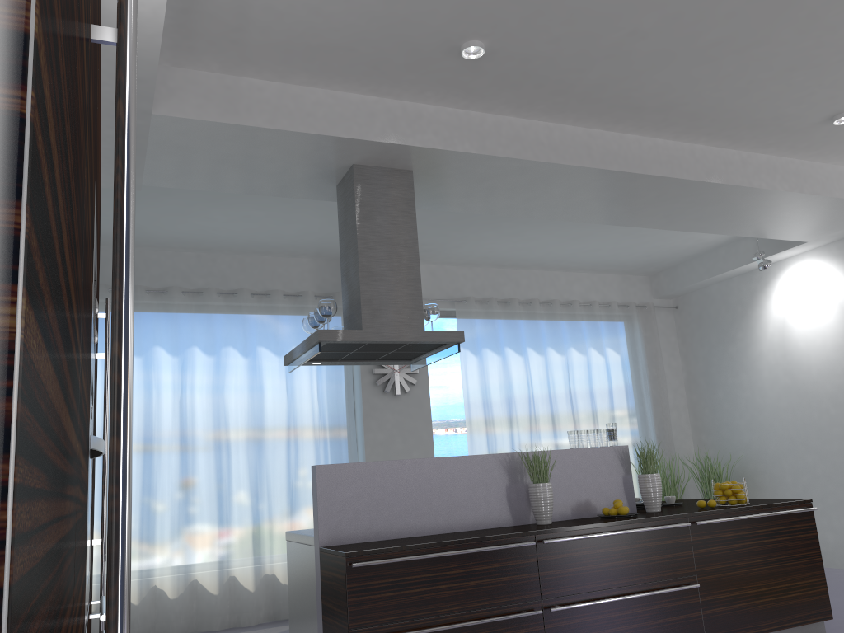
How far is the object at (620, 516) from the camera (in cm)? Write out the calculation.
Opposite edges: (598, 517), (638, 514)
Physical size ≈ 25.0 cm
Apparent size = √((638 - 598)² + (517 - 514)²) = 40 px
Focal length ≈ 730 px
Distance from the camera = focal length · physical size / apparent size = 730 · 25.0 / 40 = 456.2 cm
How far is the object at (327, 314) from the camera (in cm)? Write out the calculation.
Opposite edges: (334, 299), (323, 328)
Physical size ≈ 19.4 cm
Apparent size = √((334 - 323)² + (328 - 299)²) = 31 px
Distance from the camera = focal length · physical size / apparent size = 730 · 19.4 / 31 = 456.8 cm
